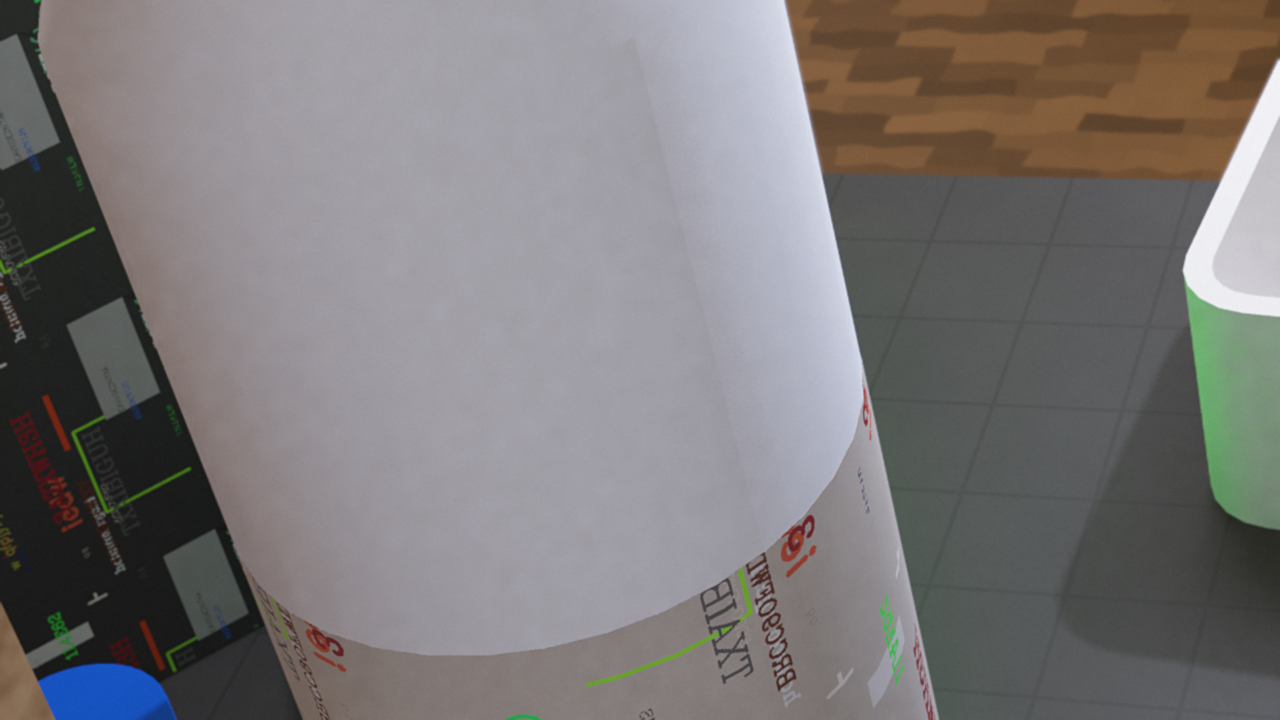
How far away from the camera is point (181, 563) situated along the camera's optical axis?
61.0 centimetres

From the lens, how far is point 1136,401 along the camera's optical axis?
625 mm

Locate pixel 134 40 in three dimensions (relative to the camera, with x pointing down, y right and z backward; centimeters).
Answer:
(-3.5, -5.6, -33.6)

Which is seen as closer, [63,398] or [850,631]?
[850,631]

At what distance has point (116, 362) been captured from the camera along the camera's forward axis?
580 mm

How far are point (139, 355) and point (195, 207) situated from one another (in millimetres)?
246

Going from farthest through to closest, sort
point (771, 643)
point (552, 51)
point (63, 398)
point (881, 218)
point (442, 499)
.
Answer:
point (881, 218), point (63, 398), point (771, 643), point (442, 499), point (552, 51)

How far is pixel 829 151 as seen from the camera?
1918 millimetres

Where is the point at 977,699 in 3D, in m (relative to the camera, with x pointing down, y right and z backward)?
(0.064, 0.063, -0.568)

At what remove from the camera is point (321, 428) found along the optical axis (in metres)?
0.356

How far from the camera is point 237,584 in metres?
0.619

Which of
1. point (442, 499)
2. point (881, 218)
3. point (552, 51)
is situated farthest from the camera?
point (881, 218)

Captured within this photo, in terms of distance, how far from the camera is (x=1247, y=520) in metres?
0.589

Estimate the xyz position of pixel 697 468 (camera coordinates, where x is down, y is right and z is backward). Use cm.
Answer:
(1.3, 0.7, -36.6)

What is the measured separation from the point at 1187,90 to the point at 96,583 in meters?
1.378

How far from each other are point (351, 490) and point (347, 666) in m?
0.035

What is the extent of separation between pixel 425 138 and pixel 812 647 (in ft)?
0.330

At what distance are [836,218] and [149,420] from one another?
18.3 centimetres

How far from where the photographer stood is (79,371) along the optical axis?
1.892ft

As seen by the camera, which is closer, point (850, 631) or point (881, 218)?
point (850, 631)

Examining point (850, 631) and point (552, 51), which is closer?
point (552, 51)

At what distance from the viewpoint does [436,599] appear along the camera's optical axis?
0.370 meters

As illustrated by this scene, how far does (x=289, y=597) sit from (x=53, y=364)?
200 mm
